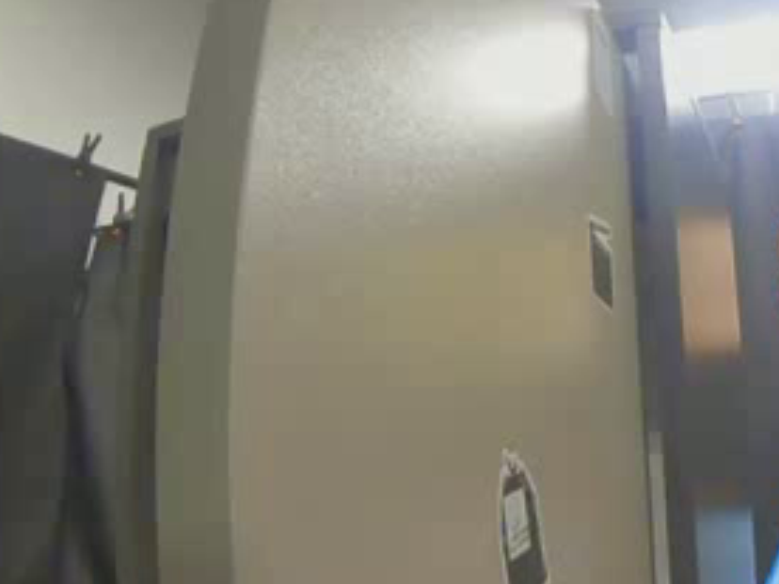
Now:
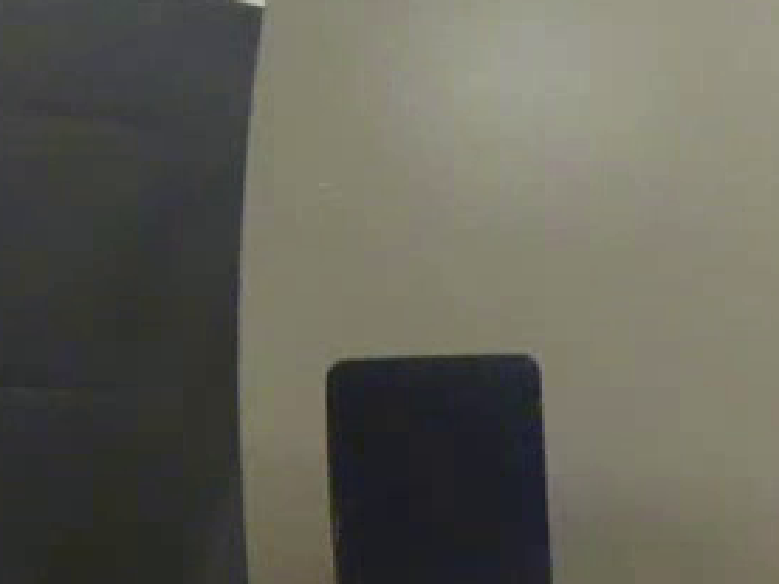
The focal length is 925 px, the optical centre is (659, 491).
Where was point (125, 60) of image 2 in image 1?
out of view
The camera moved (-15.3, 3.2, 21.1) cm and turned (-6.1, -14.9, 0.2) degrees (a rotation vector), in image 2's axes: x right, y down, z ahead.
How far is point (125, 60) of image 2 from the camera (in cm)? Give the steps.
In image 1: out of view, so can't triangulate
Depth ≈ 95.5 cm
